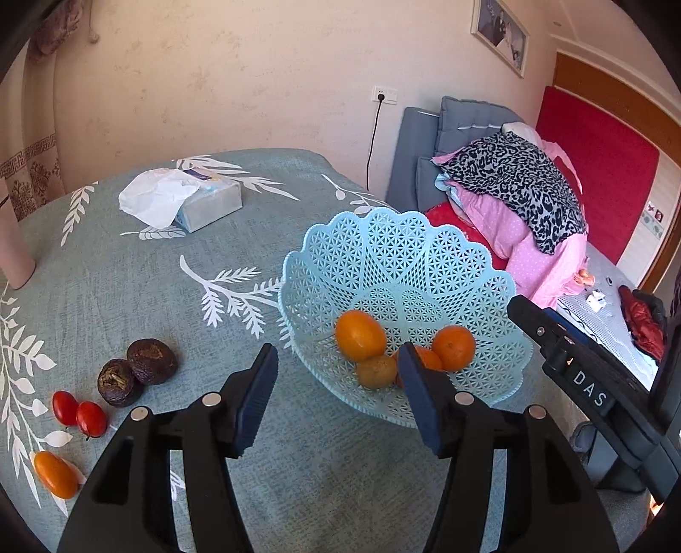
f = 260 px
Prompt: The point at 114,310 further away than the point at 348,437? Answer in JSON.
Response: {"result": true}

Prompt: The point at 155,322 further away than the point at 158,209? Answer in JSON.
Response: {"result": false}

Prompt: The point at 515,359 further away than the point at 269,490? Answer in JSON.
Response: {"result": true}

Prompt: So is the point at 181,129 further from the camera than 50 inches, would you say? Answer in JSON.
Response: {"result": false}

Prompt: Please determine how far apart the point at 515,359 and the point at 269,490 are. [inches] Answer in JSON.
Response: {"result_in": 8.0}

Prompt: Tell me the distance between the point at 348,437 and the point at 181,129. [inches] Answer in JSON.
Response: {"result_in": 42.7}

